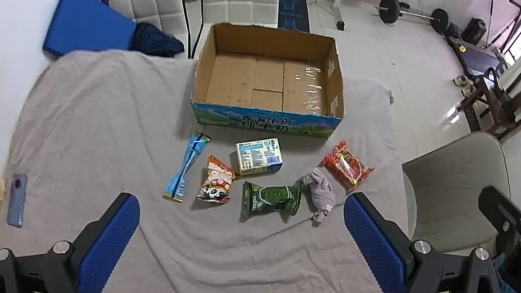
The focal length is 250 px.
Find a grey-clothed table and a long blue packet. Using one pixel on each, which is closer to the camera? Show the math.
Grey-clothed table: pixel (118, 121), depth ≈ 52.0 cm
Long blue packet: pixel (186, 168), depth ≈ 46.8 cm
Comparison: 46.8 < 52.0
Closer to the camera: long blue packet
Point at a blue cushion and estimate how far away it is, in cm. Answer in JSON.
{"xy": [86, 24], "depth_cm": 74.9}
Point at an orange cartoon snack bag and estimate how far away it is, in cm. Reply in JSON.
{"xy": [216, 180], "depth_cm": 45.0}
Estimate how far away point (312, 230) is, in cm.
41.9
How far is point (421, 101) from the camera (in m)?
1.477
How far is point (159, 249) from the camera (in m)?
0.390
